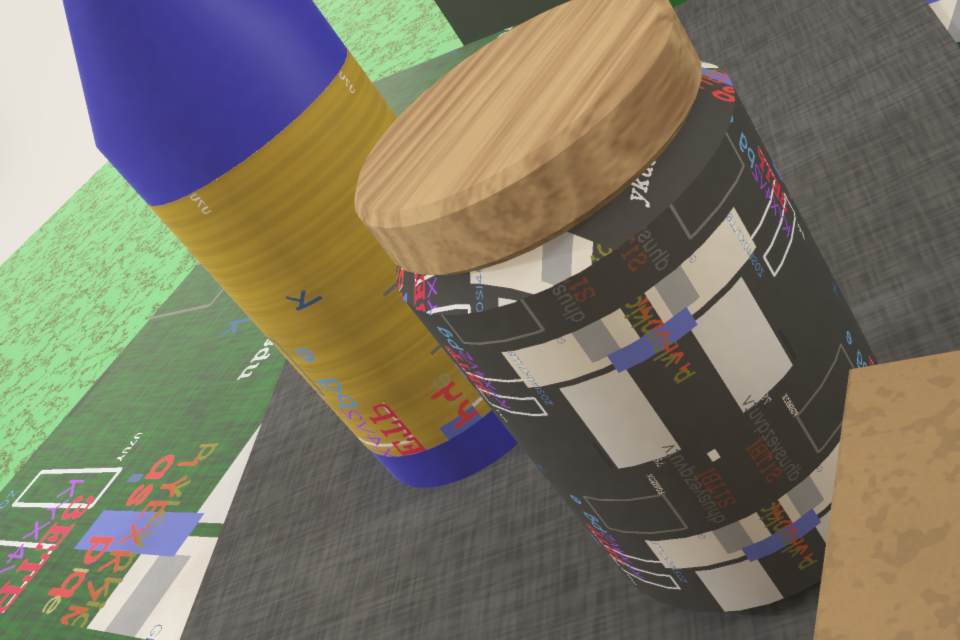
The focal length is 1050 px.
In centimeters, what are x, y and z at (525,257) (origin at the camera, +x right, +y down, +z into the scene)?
(0.8, -1.0, 17.4)

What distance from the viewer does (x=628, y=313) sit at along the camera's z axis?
0.175 meters

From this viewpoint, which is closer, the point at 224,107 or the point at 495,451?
the point at 224,107

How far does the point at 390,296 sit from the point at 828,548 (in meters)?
0.159

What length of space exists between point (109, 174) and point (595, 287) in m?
5.024

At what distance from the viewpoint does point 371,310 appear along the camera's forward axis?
0.283 metres

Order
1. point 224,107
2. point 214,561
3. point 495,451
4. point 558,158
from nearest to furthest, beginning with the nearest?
point 558,158
point 224,107
point 495,451
point 214,561

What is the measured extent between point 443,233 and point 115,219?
416.7cm

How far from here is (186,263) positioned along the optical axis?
310.6 centimetres

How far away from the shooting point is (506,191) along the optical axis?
16.5cm

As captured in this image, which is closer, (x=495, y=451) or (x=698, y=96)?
(x=698, y=96)

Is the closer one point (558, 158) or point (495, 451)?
point (558, 158)

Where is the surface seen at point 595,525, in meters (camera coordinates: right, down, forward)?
(0.024, 0.043, 0.219)

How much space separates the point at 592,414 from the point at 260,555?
19.4 cm

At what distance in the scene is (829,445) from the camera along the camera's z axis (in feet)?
0.653

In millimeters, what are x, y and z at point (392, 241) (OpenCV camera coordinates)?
(-15, -14, 184)

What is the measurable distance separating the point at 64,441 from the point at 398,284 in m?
0.392

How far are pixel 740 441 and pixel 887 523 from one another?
0.159 feet

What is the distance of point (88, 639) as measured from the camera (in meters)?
0.374

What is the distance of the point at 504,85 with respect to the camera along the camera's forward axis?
0.194 metres

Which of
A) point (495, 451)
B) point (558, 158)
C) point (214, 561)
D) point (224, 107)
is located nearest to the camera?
point (558, 158)

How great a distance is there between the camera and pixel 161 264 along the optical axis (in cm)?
324.8

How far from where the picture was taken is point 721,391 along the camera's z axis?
0.185 metres
